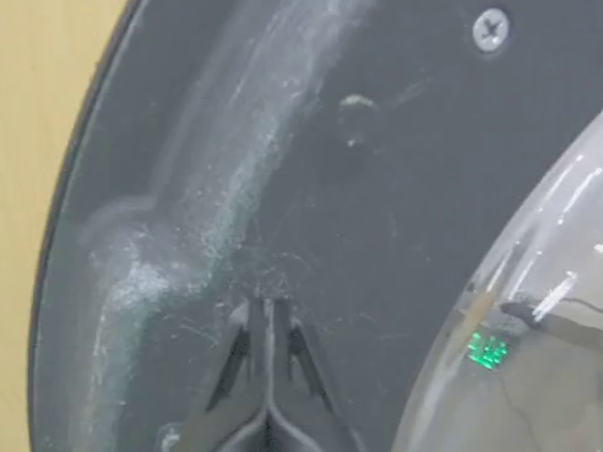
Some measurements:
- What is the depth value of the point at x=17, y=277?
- 566 mm
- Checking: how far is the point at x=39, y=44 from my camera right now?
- 519 mm
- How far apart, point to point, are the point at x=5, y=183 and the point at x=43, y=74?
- 103 mm
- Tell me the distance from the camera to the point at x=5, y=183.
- 535 mm
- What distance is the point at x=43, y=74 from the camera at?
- 529 mm
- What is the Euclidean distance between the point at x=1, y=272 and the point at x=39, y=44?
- 212 mm
